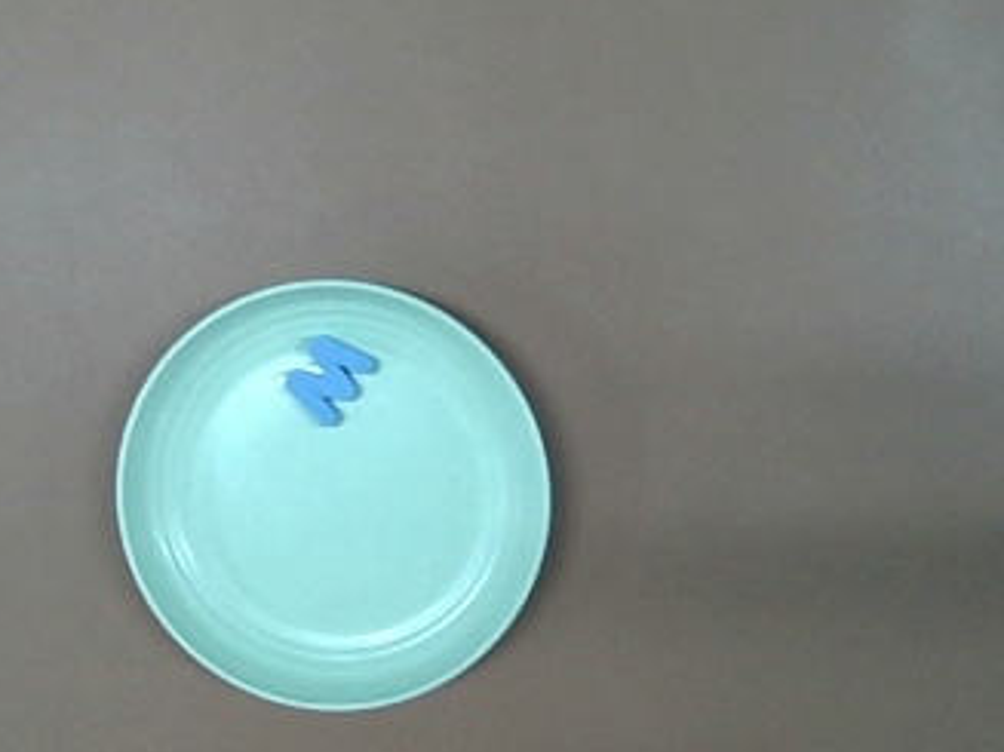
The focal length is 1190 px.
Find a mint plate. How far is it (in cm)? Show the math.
Pixel: (336, 495)
Edge pixels: (118, 495), (551, 495)
Size in pixels = 551 - 118 = 433 px
Physical size: about 20.0 cm
Depth = focal length * physical size / size in pixels = 1190 * 20.0 / 433 = 55.0 cm
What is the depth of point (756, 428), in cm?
54.5
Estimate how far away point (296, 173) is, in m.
0.557
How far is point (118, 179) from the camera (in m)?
0.566
